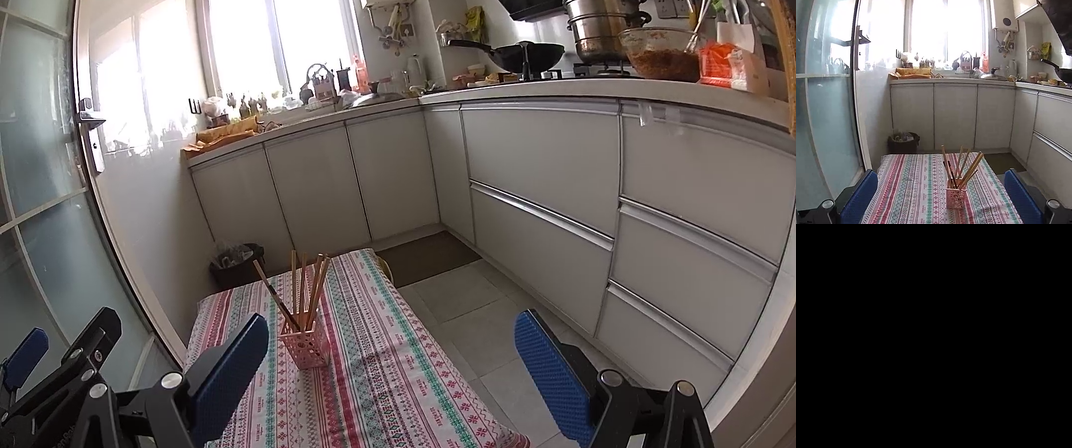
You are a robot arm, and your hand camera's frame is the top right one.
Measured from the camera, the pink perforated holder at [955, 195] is 51cm away.
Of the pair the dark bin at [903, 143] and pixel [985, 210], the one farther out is the dark bin at [903, 143].
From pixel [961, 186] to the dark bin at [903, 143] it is 81cm.
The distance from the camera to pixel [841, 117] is 46cm.
